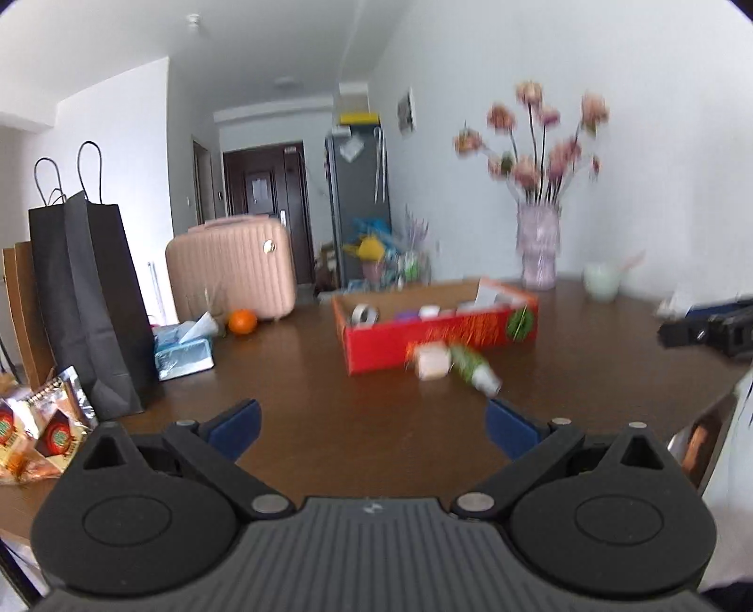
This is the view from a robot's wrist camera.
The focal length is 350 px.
1. what is distance of the pale squat jar to the camera
From the lens, the pale squat jar is about 47.0 centimetres away.
2. 7 centimetres wide hole, the green bottle pass or not
yes
3. Let me know the depth of the tissue pack.
The range from the camera to the tissue pack is 52.8 centimetres.
4. camera to the tape roll distance pls
The tape roll is at a depth of 70.2 centimetres.
5. Which of the black paper bag or the pink suitcase is the shorter distance from the camera?
In the depth comparison of the black paper bag and the pink suitcase, the closer one is the black paper bag.
